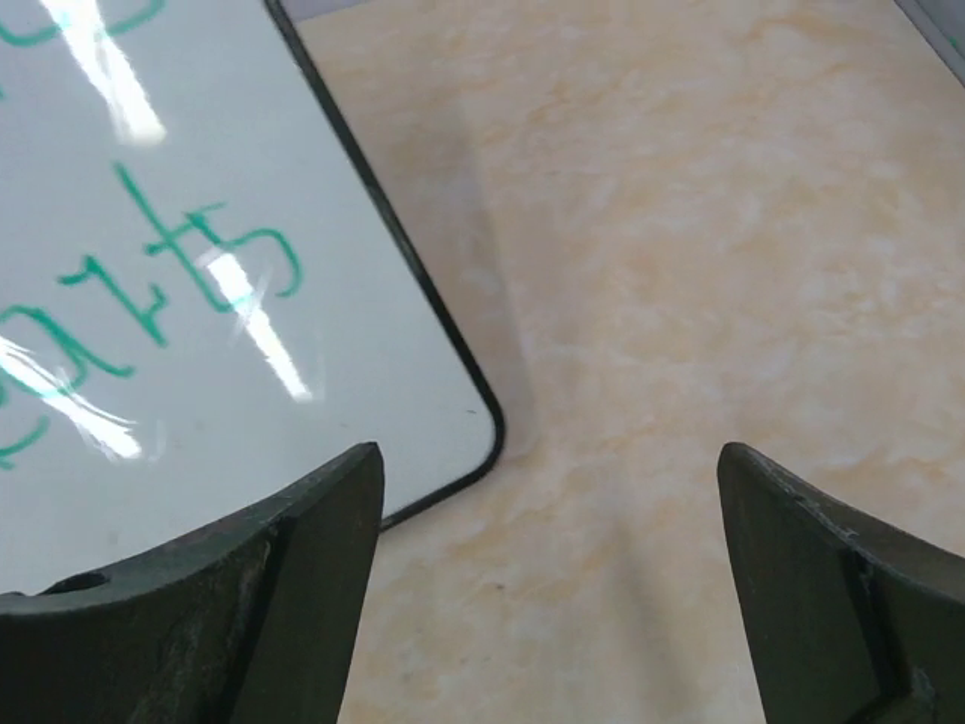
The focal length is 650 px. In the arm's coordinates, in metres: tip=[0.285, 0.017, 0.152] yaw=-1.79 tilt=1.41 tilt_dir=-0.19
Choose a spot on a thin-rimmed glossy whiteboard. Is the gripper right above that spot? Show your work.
Thin-rimmed glossy whiteboard: pixel (195, 332)
Spot straight below the gripper: (613, 591)
Gap right in the picture ≈ -0.142 m
Gap up in the picture ≈ 0.074 m
Picture right, in the arm's axes = (cos(yaw), sin(yaw)) = (cos(-1.79), sin(-1.79)) = (-0.217, -0.976)
Picture up, in the arm's axes = (-sin(yaw), cos(yaw)) = (0.976, -0.217)
Move = gap right * picture right + gap up * picture up = -0.142 * (-0.217, -0.976) + 0.074 * (0.976, -0.217) = (0.103, 0.123) m
New position = tip + move = (0.285, 0.017) + (0.103, 0.123) = (0.388, 0.140) m
Length of the move = sqrt(0.103^2 + 0.123^2) = 0.160 m
Lined up (within 0.02 m)? 0.160 >= 0.02, so no
